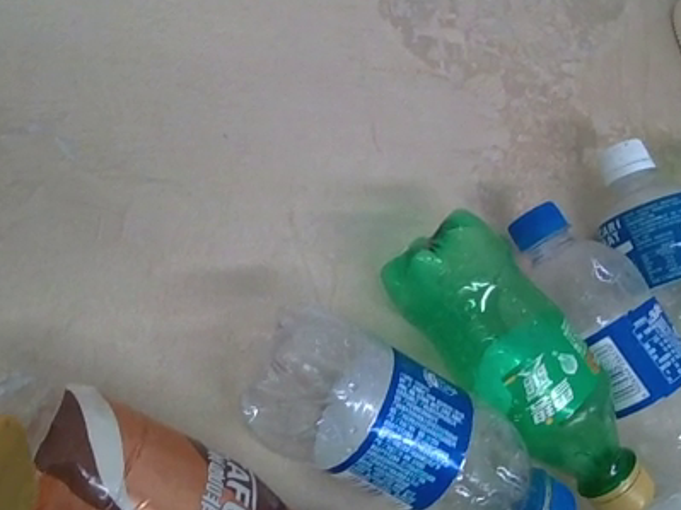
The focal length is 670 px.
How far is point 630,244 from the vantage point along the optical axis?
380mm

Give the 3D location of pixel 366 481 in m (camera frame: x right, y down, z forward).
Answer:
(0.010, 0.088, 0.269)

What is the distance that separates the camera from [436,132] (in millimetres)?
397

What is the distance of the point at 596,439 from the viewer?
31.2 centimetres

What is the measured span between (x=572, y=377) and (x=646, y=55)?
33.9 cm

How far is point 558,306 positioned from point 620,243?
0.240ft

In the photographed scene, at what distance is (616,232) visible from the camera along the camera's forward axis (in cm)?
38.6

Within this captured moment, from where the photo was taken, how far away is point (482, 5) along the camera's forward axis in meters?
0.46

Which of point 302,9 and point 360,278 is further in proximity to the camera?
point 302,9

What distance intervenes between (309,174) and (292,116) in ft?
0.12

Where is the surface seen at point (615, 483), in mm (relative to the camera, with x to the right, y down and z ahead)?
(126, 105, 313)

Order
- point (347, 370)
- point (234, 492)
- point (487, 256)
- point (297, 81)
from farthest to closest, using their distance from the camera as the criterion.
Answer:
point (297, 81)
point (487, 256)
point (347, 370)
point (234, 492)

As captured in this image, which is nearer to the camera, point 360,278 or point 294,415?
point 294,415

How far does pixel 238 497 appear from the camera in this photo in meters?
0.23

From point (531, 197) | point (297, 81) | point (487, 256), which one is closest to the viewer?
point (487, 256)

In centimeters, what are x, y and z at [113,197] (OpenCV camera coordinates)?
(-10.3, -2.7, 30.3)

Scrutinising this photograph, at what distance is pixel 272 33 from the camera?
0.37 meters

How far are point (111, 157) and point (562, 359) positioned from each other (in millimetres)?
225

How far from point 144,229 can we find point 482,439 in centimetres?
17.3

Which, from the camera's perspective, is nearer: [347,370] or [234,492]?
[234,492]

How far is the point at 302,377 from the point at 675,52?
459 millimetres

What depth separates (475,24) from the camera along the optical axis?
44.6cm

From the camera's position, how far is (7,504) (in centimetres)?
9.3
